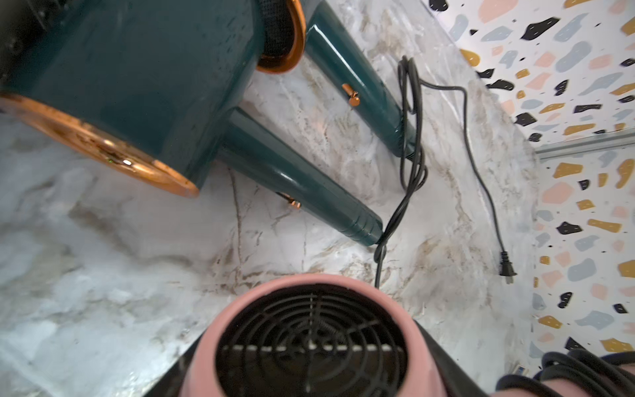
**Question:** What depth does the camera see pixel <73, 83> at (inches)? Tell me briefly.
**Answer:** From where the picture was taken, pixel <73, 83> is about 3.1 in away.

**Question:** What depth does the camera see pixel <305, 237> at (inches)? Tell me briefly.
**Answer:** From where the picture was taken, pixel <305, 237> is about 8.1 in away.

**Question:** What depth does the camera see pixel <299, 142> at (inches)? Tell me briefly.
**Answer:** From where the picture was taken, pixel <299, 142> is about 8.0 in away.

